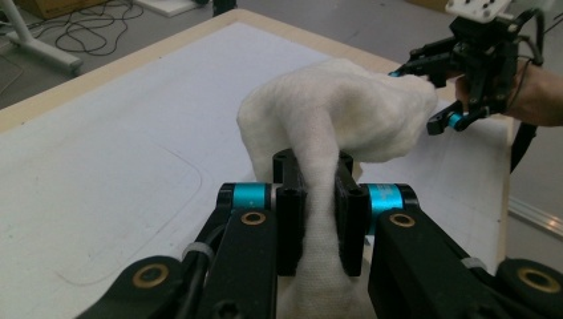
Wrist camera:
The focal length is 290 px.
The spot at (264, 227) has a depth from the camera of 0.067 m.
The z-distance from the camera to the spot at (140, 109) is 0.365 m.
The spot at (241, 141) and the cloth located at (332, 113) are 0.240 m apart.
